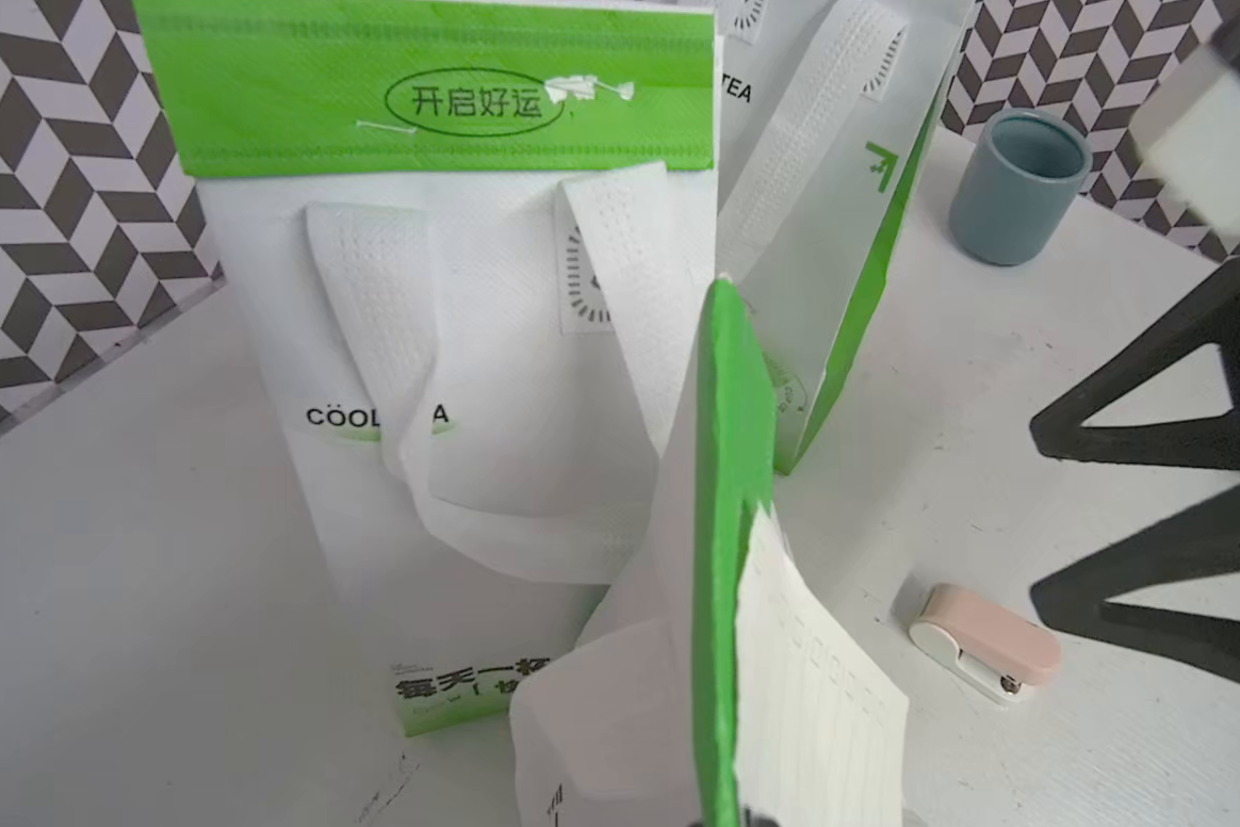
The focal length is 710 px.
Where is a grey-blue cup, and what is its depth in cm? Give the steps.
Pixel: (1028, 168)
Edge pixels: (969, 164), (1064, 212)
Span in the image = √((1064 − 969)² + (212 − 164)²) = 106 px
True span ≈ 6.7 cm
Depth = focal length × true span / span in the image = 710 × 6.7 / 106 = 44.9 cm
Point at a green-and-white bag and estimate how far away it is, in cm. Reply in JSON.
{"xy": [445, 160], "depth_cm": 15.8}
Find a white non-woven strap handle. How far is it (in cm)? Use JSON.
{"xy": [850, 58], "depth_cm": 25.7}
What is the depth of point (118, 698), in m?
0.319
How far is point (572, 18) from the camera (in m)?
0.151
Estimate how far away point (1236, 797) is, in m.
0.344
